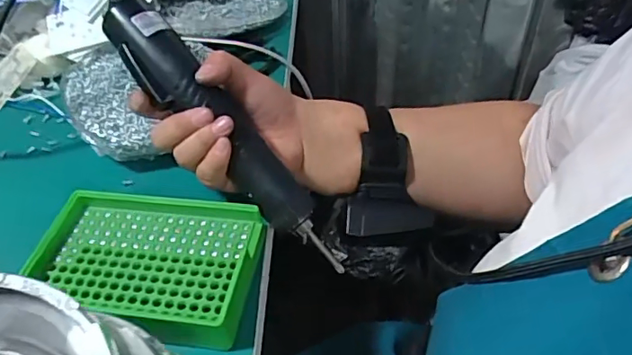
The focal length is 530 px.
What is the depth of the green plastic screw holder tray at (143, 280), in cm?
34.8
